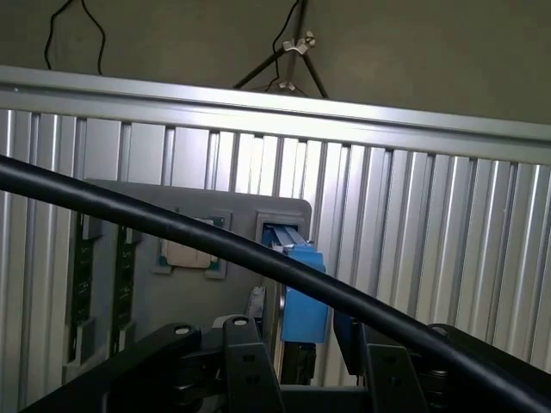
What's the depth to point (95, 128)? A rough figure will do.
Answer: The depth is 12 in.
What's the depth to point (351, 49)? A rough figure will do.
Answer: The depth is 47 in.
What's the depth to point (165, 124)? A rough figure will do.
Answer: The depth is 12 in.
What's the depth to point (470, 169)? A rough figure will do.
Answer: The depth is 12 in.
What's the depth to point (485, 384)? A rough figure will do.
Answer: The depth is 3 in.
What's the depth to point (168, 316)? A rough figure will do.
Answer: The depth is 12 in.
